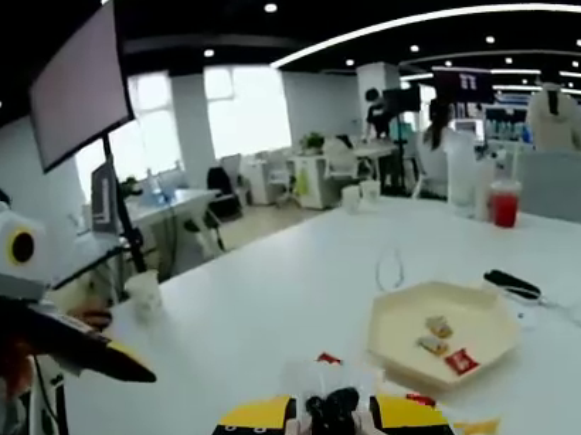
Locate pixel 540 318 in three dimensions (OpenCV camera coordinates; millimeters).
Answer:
(374, 142, 316)

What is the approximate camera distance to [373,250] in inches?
26.90

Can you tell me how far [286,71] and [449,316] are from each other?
6.348 metres

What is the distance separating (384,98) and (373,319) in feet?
13.277

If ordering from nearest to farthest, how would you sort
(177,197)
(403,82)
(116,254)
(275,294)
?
(275,294) < (116,254) < (177,197) < (403,82)

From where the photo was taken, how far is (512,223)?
661 millimetres

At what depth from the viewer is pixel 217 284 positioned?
2.144 ft

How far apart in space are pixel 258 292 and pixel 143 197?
2.216m

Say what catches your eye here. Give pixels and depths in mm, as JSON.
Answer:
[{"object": "pale yellow hexagonal tray", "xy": [432, 332], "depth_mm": 357}]

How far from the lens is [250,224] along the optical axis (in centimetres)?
412.4

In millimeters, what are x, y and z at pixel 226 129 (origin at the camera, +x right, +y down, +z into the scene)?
(-1194, -1607, 5231)

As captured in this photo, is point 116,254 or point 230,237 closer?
point 116,254

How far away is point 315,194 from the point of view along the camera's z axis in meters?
4.182

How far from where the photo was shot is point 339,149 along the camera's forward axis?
355.2 cm

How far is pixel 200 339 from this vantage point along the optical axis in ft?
1.504

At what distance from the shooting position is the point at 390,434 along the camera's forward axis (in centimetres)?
6.7

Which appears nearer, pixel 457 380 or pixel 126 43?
pixel 457 380

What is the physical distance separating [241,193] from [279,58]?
9.129ft
